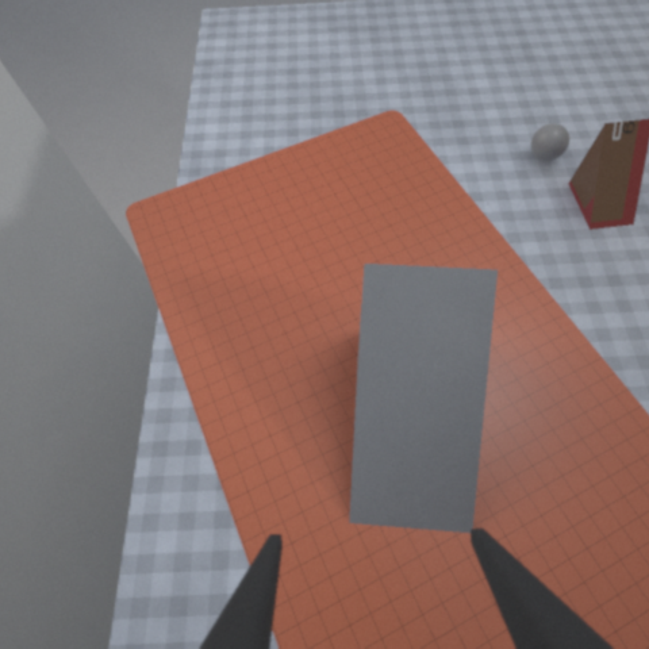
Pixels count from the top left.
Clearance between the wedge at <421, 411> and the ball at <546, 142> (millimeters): 209
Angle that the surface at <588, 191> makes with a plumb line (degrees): 0
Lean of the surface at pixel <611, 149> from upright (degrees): 39
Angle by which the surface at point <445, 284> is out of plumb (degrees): 56
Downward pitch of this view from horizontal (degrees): 63
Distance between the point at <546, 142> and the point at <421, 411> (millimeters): 300
